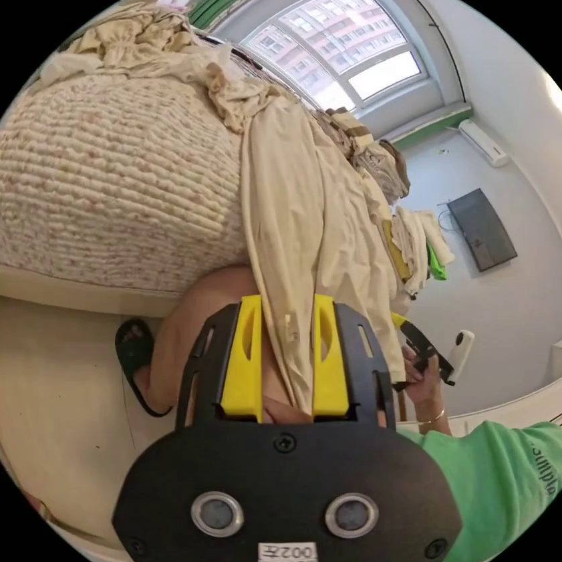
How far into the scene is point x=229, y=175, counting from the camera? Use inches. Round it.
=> 7 inches
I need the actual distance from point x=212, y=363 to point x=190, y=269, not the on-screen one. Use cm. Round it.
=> 19 centimetres
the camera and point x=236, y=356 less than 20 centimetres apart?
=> yep
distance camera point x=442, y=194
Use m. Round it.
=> 1.88 metres
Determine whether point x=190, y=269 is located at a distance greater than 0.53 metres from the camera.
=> nope
